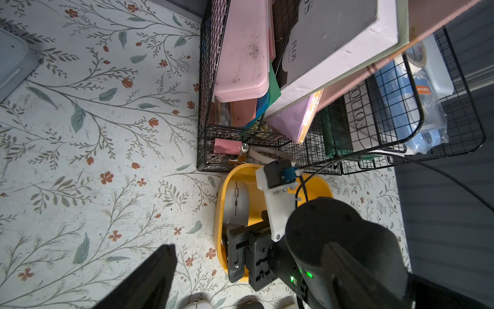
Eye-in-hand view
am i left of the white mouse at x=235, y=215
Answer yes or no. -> no
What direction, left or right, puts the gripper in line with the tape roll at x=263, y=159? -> right
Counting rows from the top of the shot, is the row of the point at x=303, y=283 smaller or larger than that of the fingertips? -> larger
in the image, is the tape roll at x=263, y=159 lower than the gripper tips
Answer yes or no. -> no
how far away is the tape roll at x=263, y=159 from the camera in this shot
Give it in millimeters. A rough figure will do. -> 297
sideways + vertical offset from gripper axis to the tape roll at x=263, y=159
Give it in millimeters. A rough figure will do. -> right by 29, down by 54
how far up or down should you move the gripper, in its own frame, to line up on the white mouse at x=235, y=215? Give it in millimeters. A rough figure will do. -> down by 135
